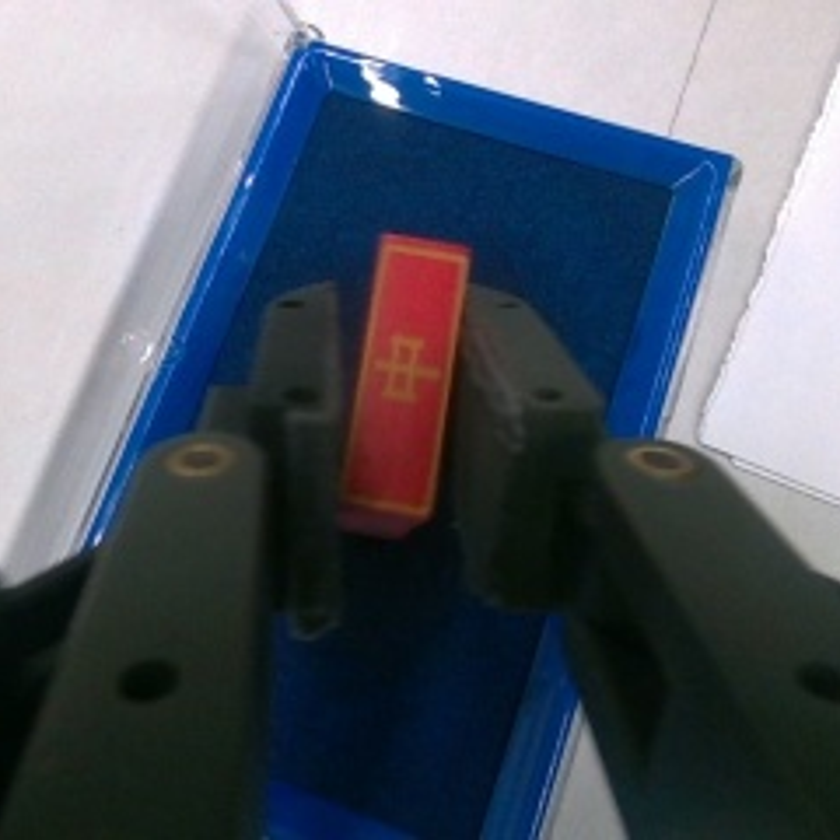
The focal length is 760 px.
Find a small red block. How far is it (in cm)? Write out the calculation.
Location: (404, 376)
Edge pixels: (359, 380), (449, 394)
Span in pixels = sqrt((449 - 359)**2 + (394 - 380)**2) = 91 px
Physical span ~ 1.2 cm
Depth = focal length * physical span / span in pixels = 760 * 1.2 / 91 = 10.0 cm
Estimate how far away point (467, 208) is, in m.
0.136
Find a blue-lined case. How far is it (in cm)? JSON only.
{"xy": [621, 246], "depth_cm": 13.2}
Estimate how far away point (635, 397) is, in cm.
12.5
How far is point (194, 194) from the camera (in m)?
0.156
